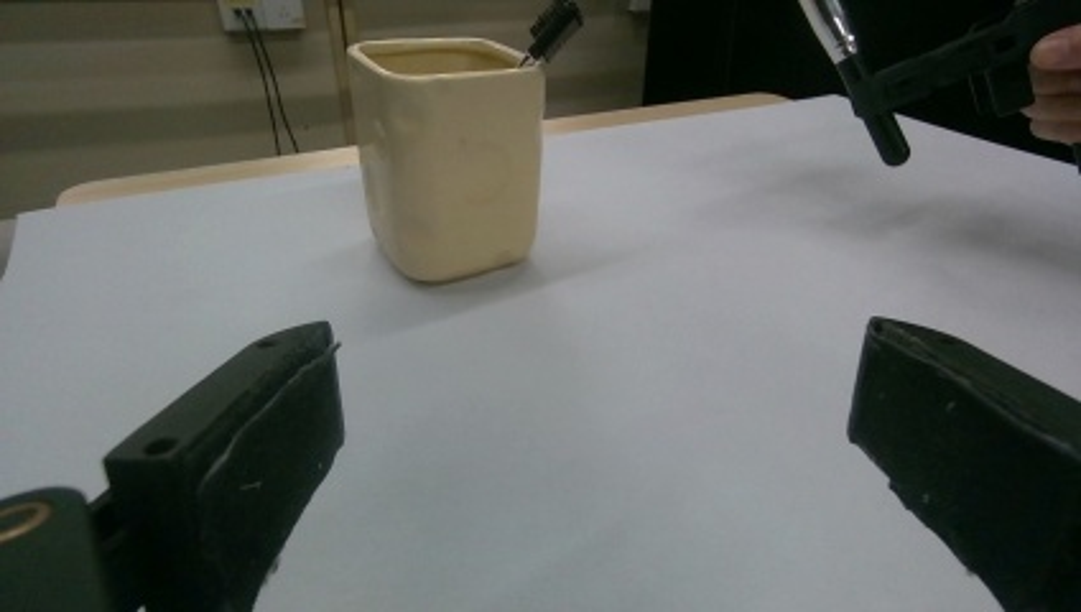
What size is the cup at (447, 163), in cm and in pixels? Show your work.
Actual size ≈ 13.4 cm
Edges: (447, 39), (447, 279)
Size in pixels = 279 − 39 = 240 px
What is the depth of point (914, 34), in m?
1.078
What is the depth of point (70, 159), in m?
1.168
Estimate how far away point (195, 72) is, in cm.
120.8
